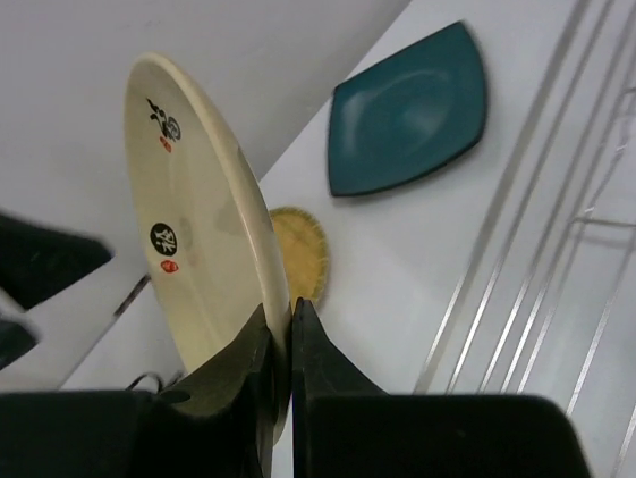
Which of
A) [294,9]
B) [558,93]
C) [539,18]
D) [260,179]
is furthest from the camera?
[260,179]

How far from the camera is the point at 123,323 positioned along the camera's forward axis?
68.1 centimetres

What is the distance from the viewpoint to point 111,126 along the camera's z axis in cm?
54.7

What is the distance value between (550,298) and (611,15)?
0.864ft

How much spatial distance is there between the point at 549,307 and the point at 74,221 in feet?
1.859

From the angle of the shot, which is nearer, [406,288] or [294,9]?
[406,288]

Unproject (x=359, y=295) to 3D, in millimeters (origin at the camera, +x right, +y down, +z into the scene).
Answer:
(40, 55, 431)

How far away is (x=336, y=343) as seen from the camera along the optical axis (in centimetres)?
42.3

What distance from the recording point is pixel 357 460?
3.0 cm

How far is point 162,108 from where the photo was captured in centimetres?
17.8

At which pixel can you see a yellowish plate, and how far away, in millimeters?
[302,250], 491 millimeters

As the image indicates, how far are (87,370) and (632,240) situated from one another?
2.367ft

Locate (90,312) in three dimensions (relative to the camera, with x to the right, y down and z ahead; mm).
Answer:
(-357, 115, 684)

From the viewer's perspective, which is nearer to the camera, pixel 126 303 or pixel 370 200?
pixel 370 200

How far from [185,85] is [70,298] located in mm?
631

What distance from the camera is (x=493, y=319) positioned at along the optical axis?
13.55 inches

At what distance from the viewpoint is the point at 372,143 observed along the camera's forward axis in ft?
1.622

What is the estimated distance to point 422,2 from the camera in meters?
0.575
